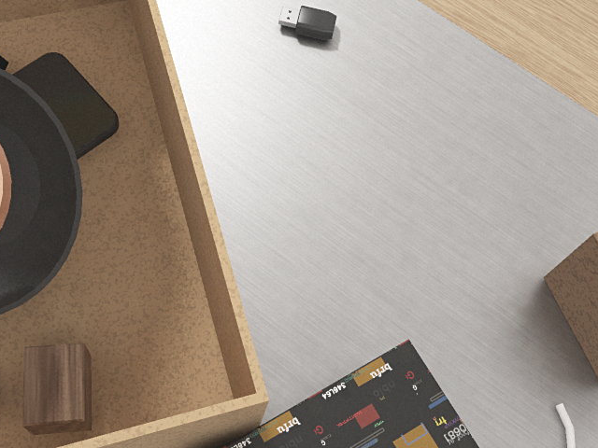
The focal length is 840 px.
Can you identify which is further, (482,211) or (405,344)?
(482,211)

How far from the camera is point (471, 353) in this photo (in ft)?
1.585

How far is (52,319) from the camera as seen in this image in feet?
1.515

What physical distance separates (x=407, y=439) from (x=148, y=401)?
146 millimetres

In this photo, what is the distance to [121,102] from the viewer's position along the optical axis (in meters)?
0.519

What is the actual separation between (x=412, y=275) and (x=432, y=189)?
6.0cm

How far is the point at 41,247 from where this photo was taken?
0.446 meters

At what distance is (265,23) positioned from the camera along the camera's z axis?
55.6cm

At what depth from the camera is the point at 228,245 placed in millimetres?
493

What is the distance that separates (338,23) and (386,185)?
0.122 m

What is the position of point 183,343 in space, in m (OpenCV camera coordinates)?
(-0.064, 0.067, 0.464)

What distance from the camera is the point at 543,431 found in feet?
1.542

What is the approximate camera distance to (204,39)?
1.793ft

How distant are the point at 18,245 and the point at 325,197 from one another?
181 mm

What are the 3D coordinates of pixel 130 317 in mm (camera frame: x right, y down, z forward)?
(-94, 52, 467)
